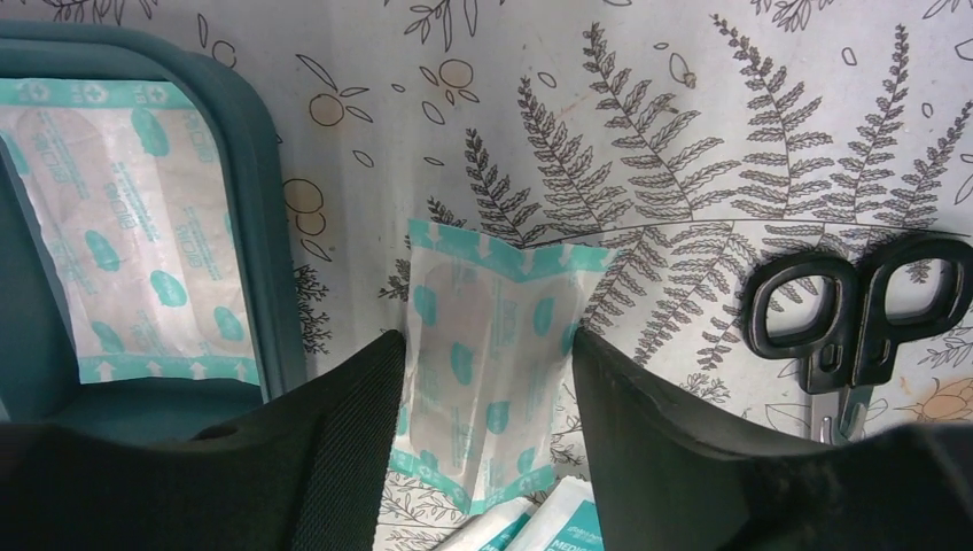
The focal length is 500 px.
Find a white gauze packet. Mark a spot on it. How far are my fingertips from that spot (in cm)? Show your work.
Where the fingertips would meet: pixel (488, 342), depth ≈ 14.9 cm
White gauze packet: pixel (106, 138), depth ≈ 12.4 cm
Forward = object depth − fingertip depth = 12.4 − 14.9 = -2.5 cm
Right of the fingertips ≈ -9.6 cm
Down from the fingertips ≈ -5.4 cm
Distance = √(forward² + right² + down²) = √((-2.5)² + (-9.6)² + (-5.4)²) = 11.3 cm
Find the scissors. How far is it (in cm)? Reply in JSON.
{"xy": [842, 349], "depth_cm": 14.5}
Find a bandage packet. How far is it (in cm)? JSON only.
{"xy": [498, 297], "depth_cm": 12.3}
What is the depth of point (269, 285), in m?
0.12
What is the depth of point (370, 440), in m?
0.11
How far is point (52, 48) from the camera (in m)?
0.10
